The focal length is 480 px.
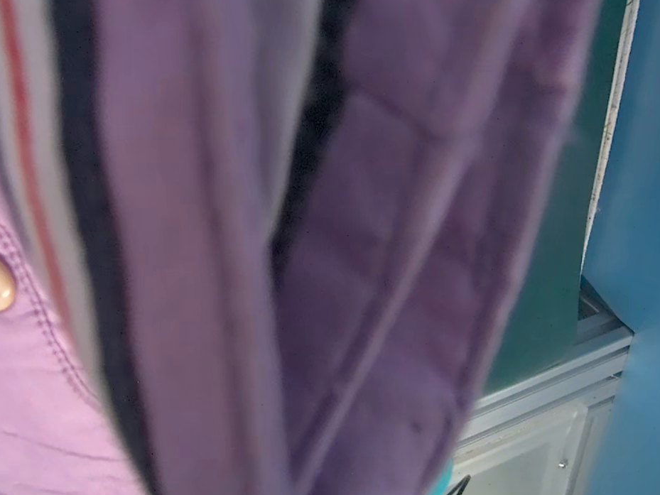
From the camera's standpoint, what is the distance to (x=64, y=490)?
138 millimetres

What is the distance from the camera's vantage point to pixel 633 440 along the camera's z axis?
1.454ft

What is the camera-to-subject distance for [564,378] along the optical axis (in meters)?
0.399

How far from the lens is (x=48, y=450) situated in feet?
0.421

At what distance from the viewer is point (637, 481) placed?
1.491 feet

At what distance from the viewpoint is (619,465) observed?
470mm

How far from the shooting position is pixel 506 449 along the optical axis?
417mm

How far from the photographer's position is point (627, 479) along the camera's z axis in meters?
0.466

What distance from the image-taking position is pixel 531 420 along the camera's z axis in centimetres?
41.0
